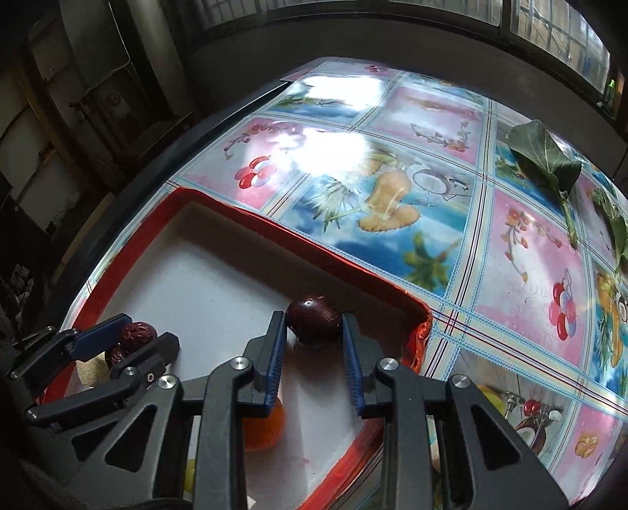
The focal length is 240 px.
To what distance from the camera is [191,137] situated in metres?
0.264

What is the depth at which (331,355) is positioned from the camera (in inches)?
4.69

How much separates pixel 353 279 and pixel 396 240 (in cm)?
5.3

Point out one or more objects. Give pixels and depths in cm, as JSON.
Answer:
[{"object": "smooth dark plum", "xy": [313, 320], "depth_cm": 10.9}, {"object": "glossy fruit-print tablecloth", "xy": [393, 188], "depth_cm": 17.7}]

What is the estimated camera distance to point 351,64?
32.1 cm

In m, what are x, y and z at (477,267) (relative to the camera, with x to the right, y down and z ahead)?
(0.111, 0.006, 0.133)

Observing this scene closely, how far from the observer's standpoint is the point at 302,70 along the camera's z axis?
351mm

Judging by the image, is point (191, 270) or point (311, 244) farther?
point (191, 270)

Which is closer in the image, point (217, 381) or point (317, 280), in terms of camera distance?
point (217, 381)

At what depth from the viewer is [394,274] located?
141 millimetres

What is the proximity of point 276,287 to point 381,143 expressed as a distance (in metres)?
0.169

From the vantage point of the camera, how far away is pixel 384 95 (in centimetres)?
25.9

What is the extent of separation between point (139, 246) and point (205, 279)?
0.070 metres

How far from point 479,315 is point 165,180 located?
31.9cm

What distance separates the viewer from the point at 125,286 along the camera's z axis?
0.501ft

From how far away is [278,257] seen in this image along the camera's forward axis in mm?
146

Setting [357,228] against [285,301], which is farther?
[357,228]

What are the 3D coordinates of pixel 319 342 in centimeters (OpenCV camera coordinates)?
(0.4, 4.0, 11.1)
